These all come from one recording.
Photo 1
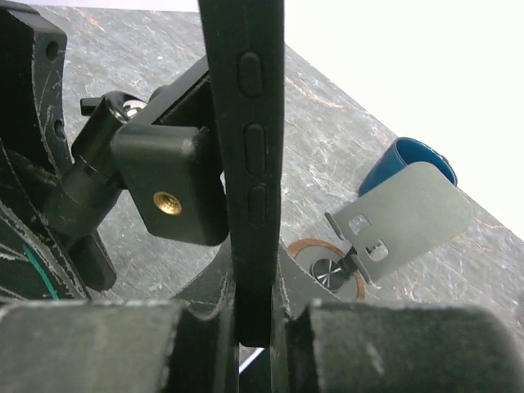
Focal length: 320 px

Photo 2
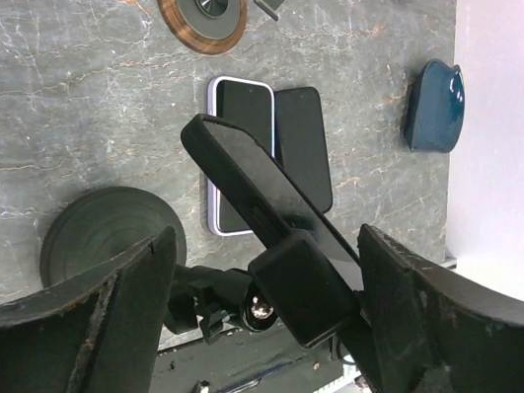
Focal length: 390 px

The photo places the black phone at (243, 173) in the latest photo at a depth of 0.141 metres.
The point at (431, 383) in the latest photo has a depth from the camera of 0.084 metres.
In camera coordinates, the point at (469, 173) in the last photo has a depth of 0.731 metres.
